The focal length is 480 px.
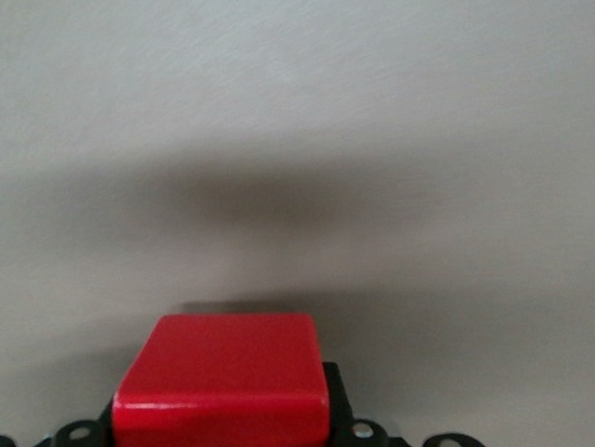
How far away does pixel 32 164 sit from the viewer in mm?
149

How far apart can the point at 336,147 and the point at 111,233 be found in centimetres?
7.9

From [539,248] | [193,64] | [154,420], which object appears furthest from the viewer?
[539,248]

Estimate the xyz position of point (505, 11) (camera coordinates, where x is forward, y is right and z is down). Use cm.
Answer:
(14.8, 6.3, -6.5)

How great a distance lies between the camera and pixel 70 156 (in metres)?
0.15

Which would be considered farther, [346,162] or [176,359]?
[346,162]

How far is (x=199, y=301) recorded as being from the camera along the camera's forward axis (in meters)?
0.16

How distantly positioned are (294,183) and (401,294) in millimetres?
53

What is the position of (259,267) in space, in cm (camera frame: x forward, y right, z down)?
(16.2, -1.3, 1.5)

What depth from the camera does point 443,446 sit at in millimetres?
111

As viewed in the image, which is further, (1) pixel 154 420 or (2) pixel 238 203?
(2) pixel 238 203

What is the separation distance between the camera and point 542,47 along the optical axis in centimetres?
15.2

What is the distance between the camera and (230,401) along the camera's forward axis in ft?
0.36

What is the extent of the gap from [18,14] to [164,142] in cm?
5.9

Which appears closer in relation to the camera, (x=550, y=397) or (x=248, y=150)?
(x=248, y=150)

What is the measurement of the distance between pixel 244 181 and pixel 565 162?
4.10 inches

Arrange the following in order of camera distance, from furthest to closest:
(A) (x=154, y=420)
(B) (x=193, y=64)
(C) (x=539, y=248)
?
(C) (x=539, y=248) > (B) (x=193, y=64) > (A) (x=154, y=420)

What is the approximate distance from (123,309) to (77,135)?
0.198 ft

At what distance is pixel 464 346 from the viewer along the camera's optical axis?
0.17 meters

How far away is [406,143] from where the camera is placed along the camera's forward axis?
15.6 centimetres

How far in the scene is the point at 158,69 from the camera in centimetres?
14.5

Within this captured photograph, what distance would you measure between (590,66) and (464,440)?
0.391 ft

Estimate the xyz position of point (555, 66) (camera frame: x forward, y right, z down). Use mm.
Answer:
(153, 80, -49)
